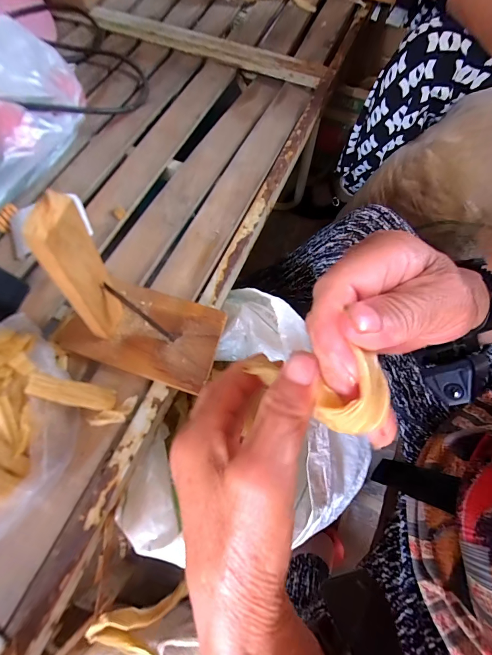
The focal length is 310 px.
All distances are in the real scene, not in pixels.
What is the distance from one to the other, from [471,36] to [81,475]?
776 mm

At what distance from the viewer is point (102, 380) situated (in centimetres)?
35.0

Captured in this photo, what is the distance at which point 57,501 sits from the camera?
0.972ft

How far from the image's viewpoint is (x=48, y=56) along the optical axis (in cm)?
42.6

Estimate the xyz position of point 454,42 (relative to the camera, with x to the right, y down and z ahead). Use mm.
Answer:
(311, -424, 459)

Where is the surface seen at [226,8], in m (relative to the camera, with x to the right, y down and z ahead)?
(-0.042, -0.686, 0.662)

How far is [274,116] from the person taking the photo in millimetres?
514

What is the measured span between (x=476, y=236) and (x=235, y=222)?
1.130ft

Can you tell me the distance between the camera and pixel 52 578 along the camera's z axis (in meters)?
0.270

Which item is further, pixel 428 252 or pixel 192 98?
pixel 192 98

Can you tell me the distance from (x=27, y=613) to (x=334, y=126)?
0.965m

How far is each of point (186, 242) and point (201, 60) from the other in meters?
0.447

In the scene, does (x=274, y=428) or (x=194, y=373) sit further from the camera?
(x=194, y=373)

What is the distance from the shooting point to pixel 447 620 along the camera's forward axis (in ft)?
0.875

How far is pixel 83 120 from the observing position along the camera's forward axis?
1.573 feet

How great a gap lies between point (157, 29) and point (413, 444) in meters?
0.896

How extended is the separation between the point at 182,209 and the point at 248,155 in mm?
145

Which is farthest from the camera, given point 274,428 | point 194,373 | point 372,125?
point 372,125

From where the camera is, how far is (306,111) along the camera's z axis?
21.12 inches

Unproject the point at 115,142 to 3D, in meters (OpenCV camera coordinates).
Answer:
(-0.222, -0.316, 0.525)

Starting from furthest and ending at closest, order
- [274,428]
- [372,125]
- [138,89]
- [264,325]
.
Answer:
[372,125] → [138,89] → [264,325] → [274,428]

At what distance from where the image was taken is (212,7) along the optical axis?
0.669 m

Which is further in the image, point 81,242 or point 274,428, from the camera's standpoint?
point 81,242
